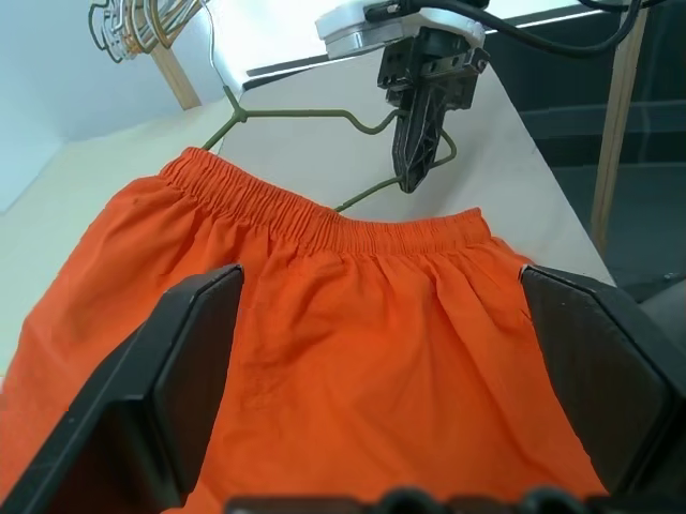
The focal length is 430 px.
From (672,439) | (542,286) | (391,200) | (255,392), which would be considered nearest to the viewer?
(672,439)

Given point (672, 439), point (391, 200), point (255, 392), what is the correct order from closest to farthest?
point (672, 439)
point (255, 392)
point (391, 200)

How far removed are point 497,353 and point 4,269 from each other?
611 mm

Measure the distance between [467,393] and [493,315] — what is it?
0.047 m

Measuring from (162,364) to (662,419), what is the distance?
0.246 ft

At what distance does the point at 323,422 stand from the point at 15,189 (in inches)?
28.78

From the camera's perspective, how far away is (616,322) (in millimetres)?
71

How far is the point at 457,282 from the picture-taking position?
10.13 inches

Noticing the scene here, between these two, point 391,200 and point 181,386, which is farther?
point 391,200

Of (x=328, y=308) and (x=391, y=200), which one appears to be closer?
(x=328, y=308)

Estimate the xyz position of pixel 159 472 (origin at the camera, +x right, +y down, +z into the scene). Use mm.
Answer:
(-29, 35, 66)

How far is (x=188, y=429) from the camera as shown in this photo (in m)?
0.069

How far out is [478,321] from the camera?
0.771 ft

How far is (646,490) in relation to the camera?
0.209ft

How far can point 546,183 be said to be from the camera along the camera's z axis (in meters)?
0.366

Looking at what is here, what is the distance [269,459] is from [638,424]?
190mm

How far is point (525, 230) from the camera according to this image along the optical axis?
0.332m

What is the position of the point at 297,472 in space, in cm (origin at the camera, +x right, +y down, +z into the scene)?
(-2.2, 11.1, 20.9)

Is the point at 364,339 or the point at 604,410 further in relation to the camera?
the point at 364,339

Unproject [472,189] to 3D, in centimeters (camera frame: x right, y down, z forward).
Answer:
(12.1, -6.0, 39.0)

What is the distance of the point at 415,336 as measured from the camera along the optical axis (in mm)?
236

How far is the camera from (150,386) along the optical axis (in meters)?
0.060

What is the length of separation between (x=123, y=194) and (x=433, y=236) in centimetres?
19.5
